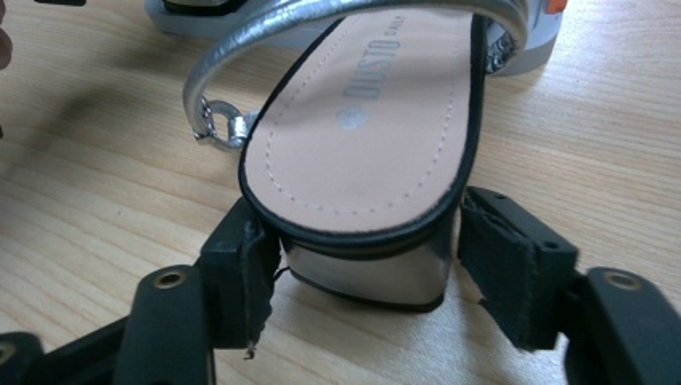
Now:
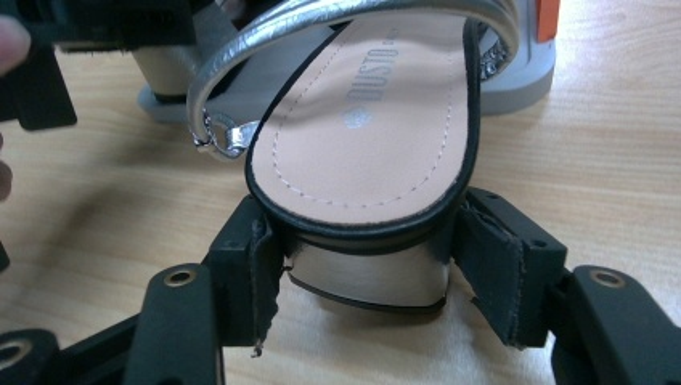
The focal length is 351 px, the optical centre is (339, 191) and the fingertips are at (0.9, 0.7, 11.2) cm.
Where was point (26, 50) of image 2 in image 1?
out of view
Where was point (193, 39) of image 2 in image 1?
out of view
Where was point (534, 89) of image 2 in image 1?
[532, 55]
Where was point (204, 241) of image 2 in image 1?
[194, 156]
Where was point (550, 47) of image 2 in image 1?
[556, 19]
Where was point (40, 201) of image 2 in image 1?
[33, 88]
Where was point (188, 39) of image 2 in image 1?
out of view
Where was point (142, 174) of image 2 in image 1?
[140, 78]
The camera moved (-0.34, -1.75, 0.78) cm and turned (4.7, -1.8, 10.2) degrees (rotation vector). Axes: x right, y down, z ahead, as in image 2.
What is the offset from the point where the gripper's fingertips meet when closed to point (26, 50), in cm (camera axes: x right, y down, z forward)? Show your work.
Same point in image 1: out of view, so can't triangulate
Estimated depth: about 12.8 cm
Right of the camera = (x - centre x) * depth / focal length = (26 - 339) * 12.8 / 351 = -11.4 cm
Down from the camera = (y - centre y) * depth / focal length = (50 - 191) * 12.8 / 351 = -5.1 cm
From the fingertips = (right, down, depth) - fingertips = (-11.4, -5.1, 12.8) - (0.9, 0.7, 11.2) = (-12.3, -5.8, 1.6) cm
Between the fingers? no
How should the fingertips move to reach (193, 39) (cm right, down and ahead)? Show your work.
Same point in image 1: out of view, so can't triangulate
Estimated depth: about 16.5 cm
Right of the camera: about -6.9 cm
Down from the camera: about -7.3 cm
From the fingertips = (right, down, depth) - fingertips = (-6.9, -7.3, 16.5) - (0.9, 0.7, 11.2) = (-7.8, -8.0, 5.3) cm
Between the fingers? no
